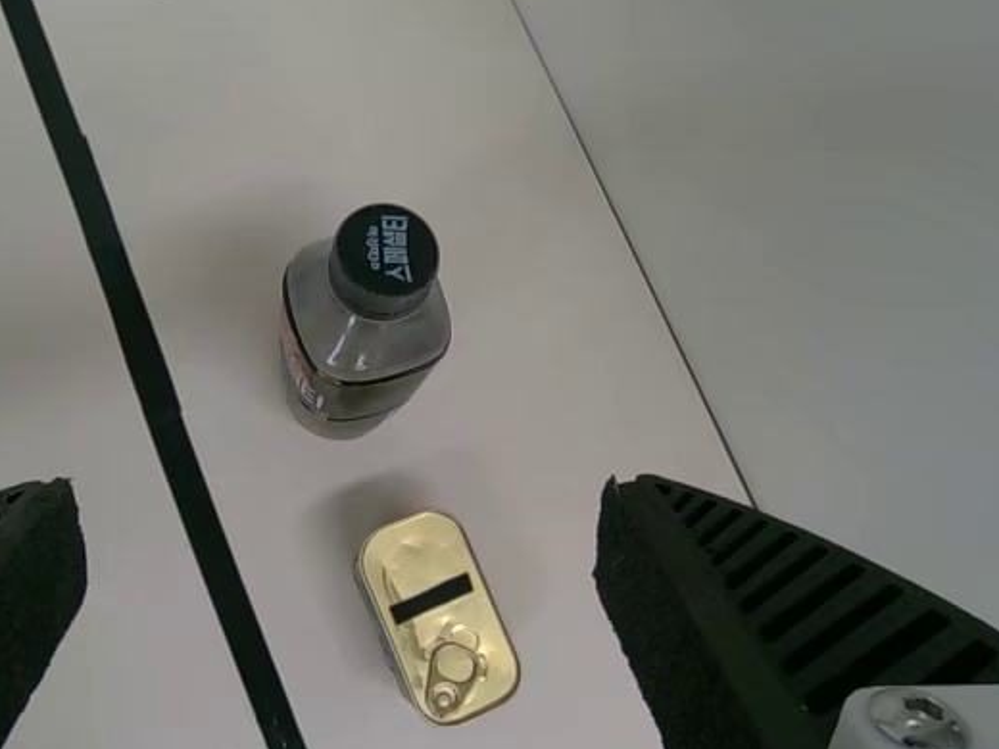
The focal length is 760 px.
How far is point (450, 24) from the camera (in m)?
0.508
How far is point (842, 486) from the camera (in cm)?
40.1
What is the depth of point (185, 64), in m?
0.464
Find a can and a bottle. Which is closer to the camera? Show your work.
Can: at (452, 653), depth ~ 36.3 cm
Bottle: at (365, 315), depth ~ 28.5 cm
Depths: 28.5 < 36.3
Closer to the camera: bottle
